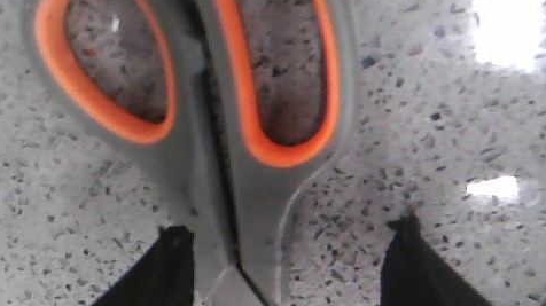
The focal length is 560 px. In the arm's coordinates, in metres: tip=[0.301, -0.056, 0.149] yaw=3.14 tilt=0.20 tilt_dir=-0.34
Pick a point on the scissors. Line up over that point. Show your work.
Scissors: pixel (235, 201)
Spot straight below the gripper: (311, 199)
Offset right in the image ≈ -0.018 m
Offset up in the image ≈ 0.002 m
Image right, in the arm's axes = (cos(yaw), sin(yaw)) = (cos(3.14), sin(3.14)) = (-1.000, 0.002)
Image up, in the arm's axes = (-sin(yaw), cos(yaw)) = (-0.002, -1.000)
Move = offset right * image right + offset up * image up = -0.018 * (-1.000, 0.002) + 0.002 * (-0.002, -1.000) = (0.018, -0.002) m
Goal = tip + move = (0.301, -0.056) + (0.018, -0.002) = (0.319, -0.058) m
Length of the move = sqrt(0.018^2 + (-0.002)^2) = 0.018 m
Lined up before moving (within 0.02 m)? 0.018 < 0.02, so yes
